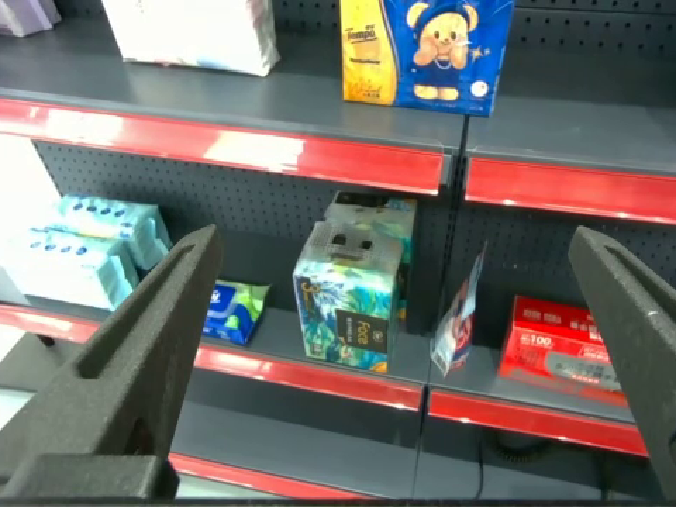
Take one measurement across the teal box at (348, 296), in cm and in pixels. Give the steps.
True span ~ 13.9 cm
Edge pixels: (294, 288), (396, 303)
Apparent span = sqrt((396 - 294)**2 + (303 - 288)**2) = 103 px
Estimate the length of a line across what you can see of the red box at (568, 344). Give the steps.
True span ~ 12.0 cm
Edge pixels: (559, 386), (576, 308)
Apparent span = sqrt((576 - 559)**2 + (386 - 308)**2) = 80 px
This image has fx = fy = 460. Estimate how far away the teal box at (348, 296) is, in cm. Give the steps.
Depth = focal length * true span / apparent span = 460 * 13.9 / 103 = 62.1 cm
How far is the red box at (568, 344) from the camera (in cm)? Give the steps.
Depth = focal length * true span / apparent span = 460 * 12.0 / 80 = 69.0 cm
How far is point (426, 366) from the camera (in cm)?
72.3
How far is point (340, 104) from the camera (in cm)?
50.3
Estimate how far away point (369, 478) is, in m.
0.95
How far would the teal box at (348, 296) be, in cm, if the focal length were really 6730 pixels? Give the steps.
Depth = focal length * true span / apparent span = 6730 * 13.9 / 103 = 908.2 cm
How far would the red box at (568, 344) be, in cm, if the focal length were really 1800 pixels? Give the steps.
Depth = focal length * true span / apparent span = 1800 * 12.0 / 80 = 270.0 cm
